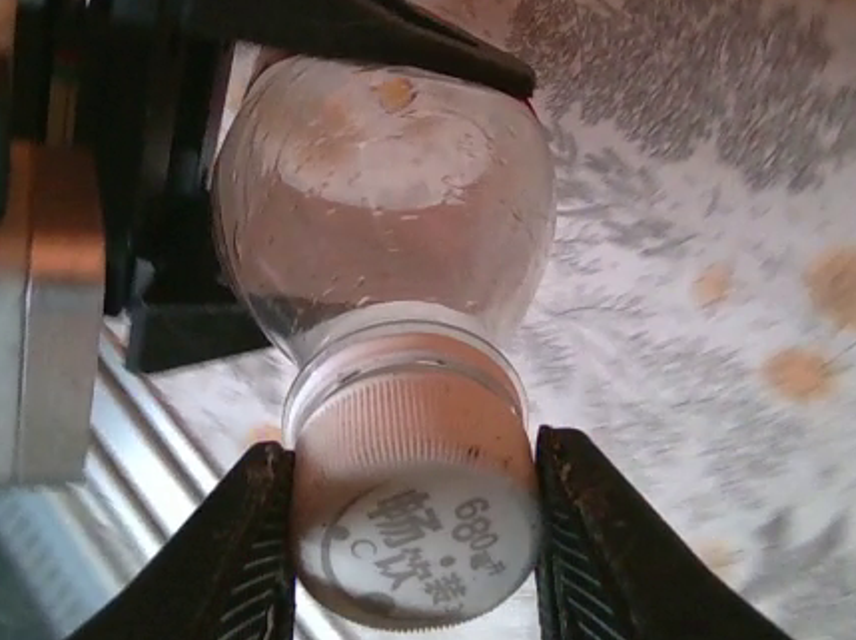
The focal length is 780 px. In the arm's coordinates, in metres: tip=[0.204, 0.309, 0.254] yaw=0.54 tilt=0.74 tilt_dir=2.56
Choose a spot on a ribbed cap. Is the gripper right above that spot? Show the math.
Ribbed cap: pixel (424, 549)
Where the gripper would land: (412, 472)
Offset right in the image ≈ 0.007 m
Offset up in the image ≈ -0.006 m
Image right, in the arm's axes = (cos(yaw), sin(yaw)) = (cos(0.54), sin(0.54)) = (0.858, 0.514)
Image up, in the arm's axes = (-sin(yaw), cos(yaw)) = (-0.514, 0.858)
Move = offset right · image right + offset up · image up = 0.007 · (0.858, 0.514) + (-0.006) · (-0.514, 0.858) = (0.009, -0.002) m
New position = tip + move = (0.204, 0.309) + (0.009, -0.002) = (0.213, 0.307) m
Distance to move = √(0.009² + (-0.002)²) = 0.009 m
Lined up (within 0.02 m)? 0.009 < 0.02, so yes
